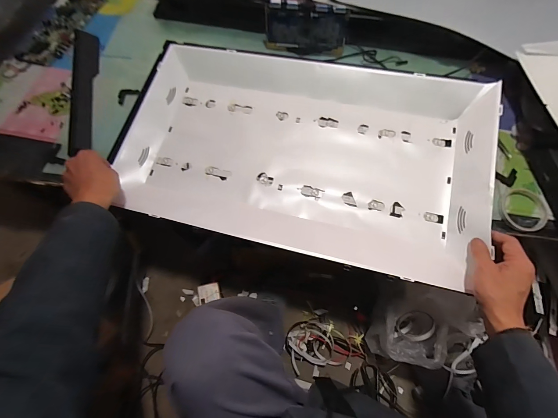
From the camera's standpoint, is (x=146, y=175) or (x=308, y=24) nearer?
(x=146, y=175)

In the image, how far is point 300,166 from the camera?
0.55 meters

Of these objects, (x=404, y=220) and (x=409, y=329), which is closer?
(x=404, y=220)

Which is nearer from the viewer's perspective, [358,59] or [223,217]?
[223,217]

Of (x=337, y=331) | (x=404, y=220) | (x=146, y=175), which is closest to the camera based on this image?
(x=404, y=220)

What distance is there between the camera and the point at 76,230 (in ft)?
1.15

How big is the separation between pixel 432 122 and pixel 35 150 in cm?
90.2

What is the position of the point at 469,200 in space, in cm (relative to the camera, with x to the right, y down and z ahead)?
(33.6, -1.5, 47.9)

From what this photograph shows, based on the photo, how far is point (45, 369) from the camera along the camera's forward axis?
0.891 ft

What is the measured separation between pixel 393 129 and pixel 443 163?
115mm

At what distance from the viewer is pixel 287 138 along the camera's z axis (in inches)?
22.42

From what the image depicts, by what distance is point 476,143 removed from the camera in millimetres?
502

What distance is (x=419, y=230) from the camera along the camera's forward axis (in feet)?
1.64

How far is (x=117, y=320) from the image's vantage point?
0.71m

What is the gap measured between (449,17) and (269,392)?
1.09 meters

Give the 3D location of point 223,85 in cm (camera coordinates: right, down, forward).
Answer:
(-12.5, -28.2, 61.6)

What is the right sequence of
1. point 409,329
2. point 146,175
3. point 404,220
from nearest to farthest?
point 404,220, point 146,175, point 409,329

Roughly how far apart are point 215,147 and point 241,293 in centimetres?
40.5

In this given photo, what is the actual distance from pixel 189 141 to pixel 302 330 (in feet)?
1.79

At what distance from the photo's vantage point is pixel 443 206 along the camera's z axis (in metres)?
0.50

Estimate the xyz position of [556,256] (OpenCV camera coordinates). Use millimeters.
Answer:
(663, 114, 648)

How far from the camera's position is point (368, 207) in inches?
20.41

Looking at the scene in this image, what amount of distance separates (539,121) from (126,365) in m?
1.08
